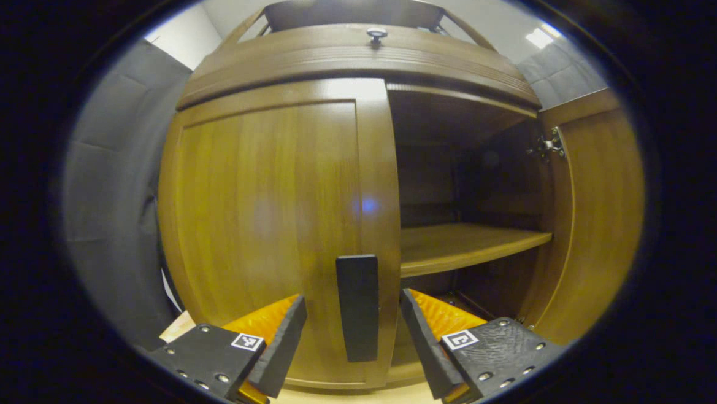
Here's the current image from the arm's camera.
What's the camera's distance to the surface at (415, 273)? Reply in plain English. Roughly 18.5 centimeters.
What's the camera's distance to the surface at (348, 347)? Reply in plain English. Roughly 13.3 centimeters.
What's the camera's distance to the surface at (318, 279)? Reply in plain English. Roughly 17.4 centimeters.
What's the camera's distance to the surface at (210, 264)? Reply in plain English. Roughly 16.7 centimeters.
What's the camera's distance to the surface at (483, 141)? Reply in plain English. Roughly 39.0 centimeters.
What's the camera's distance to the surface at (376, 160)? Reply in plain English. Roughly 17.6 centimeters.
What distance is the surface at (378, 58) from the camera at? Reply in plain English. Somewhere near 18.7 centimeters.
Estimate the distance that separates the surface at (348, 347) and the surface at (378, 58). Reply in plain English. I'd say 36.7 centimeters.
